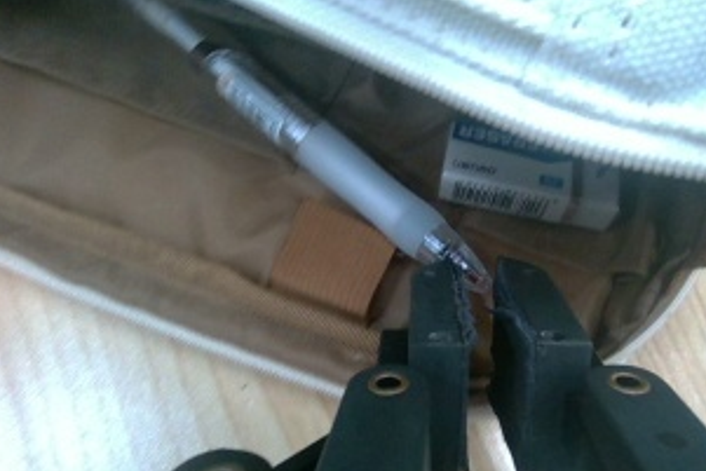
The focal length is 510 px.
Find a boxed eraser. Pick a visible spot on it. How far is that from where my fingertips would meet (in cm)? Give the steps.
Where the fingertips would meet: pixel (471, 301), depth ≈ 11.2 cm
Boxed eraser: pixel (521, 181), depth ≈ 12.4 cm
Forward = object depth - fingertip depth = 12.4 - 11.2 = 1.2 cm
Right of the fingertips ≈ 1.3 cm
Down from the fingertips ≈ -2.8 cm
Total distance = √(forward² + right² + down²) = √(1.2² + 1.3² + (-2.8)²) = 3.3 cm
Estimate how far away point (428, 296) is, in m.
0.086
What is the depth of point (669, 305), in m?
0.125
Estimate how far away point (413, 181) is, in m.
0.136
